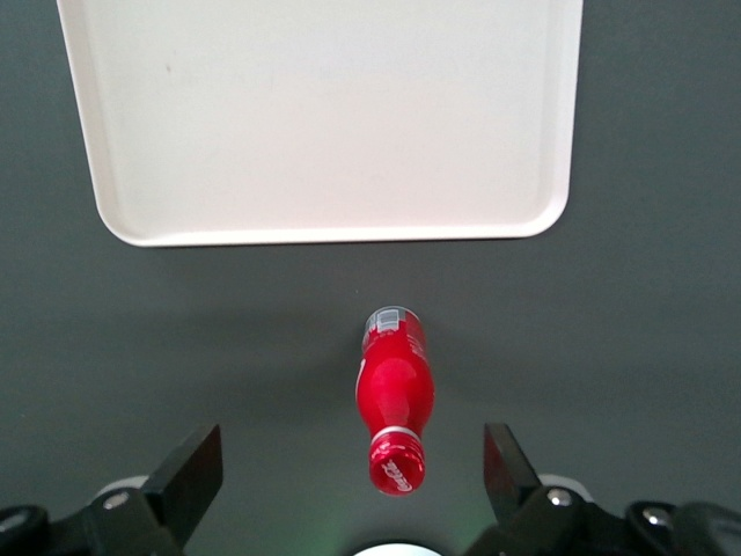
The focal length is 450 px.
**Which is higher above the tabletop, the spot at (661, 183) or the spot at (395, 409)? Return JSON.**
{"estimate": "spot at (395, 409)"}

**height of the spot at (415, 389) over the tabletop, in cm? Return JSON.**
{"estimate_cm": 12.3}

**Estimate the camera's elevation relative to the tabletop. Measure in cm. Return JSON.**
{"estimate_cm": 37.4}

